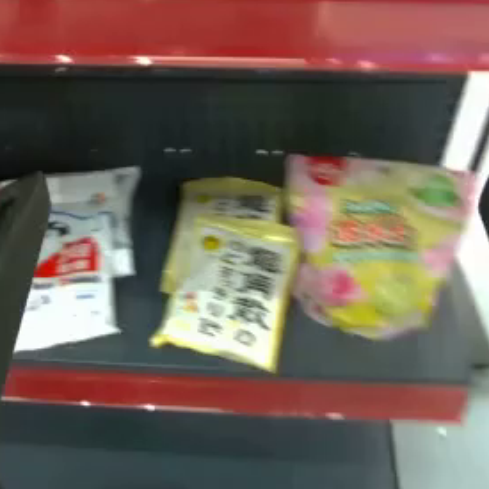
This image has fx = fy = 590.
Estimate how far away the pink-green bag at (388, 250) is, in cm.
58.6
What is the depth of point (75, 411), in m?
1.01
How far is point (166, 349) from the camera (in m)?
0.65
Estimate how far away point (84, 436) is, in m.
0.99
